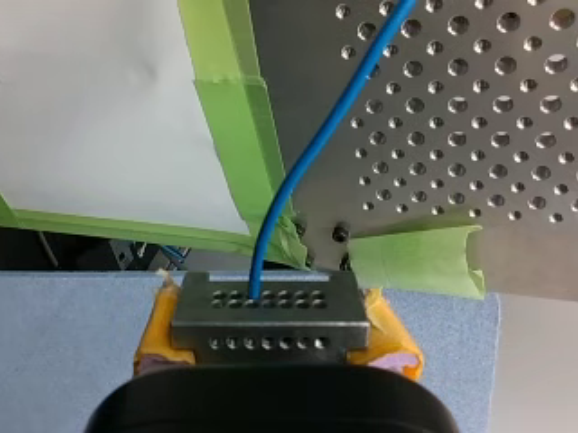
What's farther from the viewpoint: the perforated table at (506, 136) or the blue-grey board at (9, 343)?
the blue-grey board
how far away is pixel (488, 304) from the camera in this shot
0.382 meters
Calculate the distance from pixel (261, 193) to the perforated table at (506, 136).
0.152 meters
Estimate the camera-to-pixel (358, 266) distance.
0.364 meters
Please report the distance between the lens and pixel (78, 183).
0.424 meters
